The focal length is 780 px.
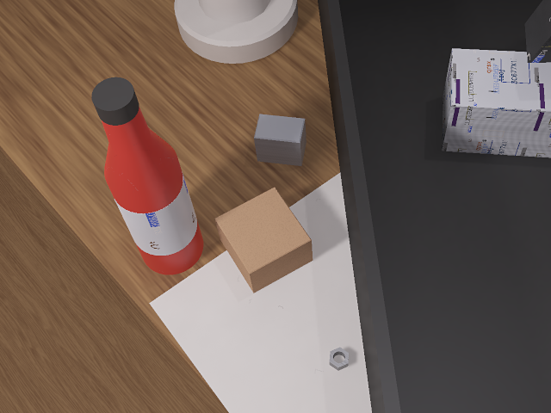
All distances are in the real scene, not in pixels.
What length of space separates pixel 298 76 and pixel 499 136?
22.5 centimetres

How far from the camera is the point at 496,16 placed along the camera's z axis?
0.858m

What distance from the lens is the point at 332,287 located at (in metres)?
0.709

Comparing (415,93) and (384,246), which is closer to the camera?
(384,246)

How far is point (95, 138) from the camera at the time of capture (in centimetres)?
81.5

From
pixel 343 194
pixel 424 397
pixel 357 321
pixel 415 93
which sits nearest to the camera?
pixel 424 397

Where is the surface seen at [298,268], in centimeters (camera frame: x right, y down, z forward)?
(2.1, 5.8, 72.1)

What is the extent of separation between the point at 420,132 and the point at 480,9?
0.601 ft

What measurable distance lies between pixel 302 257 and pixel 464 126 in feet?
0.648

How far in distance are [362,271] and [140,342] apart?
0.910 metres

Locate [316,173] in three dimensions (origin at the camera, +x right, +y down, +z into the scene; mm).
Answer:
(41, -33, 775)

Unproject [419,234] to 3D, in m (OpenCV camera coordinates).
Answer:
(0.135, 0.026, 0.728)

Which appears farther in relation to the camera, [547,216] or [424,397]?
[547,216]

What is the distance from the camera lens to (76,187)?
0.786 m

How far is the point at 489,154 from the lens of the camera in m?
0.767

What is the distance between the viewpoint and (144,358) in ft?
4.685

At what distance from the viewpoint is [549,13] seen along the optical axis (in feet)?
2.182

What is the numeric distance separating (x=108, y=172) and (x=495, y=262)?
0.353 metres

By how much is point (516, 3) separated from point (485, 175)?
9.25 inches

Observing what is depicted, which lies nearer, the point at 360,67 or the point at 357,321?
the point at 357,321

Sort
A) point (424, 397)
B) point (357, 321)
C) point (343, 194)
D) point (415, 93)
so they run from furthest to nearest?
point (415, 93) > point (343, 194) > point (357, 321) > point (424, 397)

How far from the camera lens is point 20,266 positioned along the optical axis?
154.3cm

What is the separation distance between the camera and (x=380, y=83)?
821 mm
